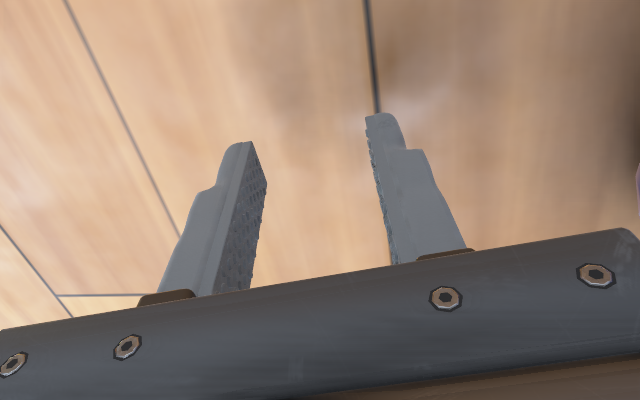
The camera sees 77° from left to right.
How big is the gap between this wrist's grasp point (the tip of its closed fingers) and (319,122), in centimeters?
3.3

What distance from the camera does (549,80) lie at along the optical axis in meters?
0.156

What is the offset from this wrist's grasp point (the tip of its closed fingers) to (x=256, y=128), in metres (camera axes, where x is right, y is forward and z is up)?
(-0.027, 0.035, 0.015)

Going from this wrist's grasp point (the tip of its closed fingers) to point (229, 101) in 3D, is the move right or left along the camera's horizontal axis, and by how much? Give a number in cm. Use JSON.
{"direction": "left", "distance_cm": 3.8}

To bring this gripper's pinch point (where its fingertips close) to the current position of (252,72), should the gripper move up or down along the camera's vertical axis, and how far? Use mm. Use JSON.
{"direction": "up", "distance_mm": 36}

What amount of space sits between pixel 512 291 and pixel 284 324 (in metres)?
0.034

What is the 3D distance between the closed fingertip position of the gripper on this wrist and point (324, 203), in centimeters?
5.9

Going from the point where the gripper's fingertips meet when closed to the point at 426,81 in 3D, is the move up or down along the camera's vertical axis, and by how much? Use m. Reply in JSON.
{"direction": "up", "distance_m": 0.030}

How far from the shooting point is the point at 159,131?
0.195 m

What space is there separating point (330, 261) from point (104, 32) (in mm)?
155

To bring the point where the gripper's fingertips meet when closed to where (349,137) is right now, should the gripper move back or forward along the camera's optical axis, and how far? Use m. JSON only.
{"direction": "forward", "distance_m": 0.031}

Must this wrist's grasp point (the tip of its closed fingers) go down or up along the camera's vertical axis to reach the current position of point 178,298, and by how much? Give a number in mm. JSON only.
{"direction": "down", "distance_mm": 39}

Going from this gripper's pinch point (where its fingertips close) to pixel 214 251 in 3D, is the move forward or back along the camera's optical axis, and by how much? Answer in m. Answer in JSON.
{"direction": "back", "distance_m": 0.051}

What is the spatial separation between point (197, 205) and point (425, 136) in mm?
105

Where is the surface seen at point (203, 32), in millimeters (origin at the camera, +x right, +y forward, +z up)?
(-48, 165, 68)

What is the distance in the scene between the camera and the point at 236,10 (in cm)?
15.8

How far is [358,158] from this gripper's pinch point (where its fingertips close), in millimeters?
42

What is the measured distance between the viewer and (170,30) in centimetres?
16.6

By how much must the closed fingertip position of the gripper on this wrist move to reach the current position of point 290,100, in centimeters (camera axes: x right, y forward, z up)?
(-1.0, 2.5, 2.5)

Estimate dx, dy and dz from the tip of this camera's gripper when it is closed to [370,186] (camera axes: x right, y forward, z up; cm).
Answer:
(2.7, 4.5, -1.2)
